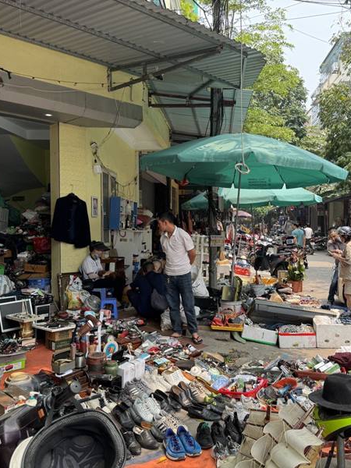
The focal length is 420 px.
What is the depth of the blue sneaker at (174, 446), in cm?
337.1
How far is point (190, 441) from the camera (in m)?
3.42
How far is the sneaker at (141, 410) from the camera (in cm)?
378.1
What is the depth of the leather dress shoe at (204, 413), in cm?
394.7
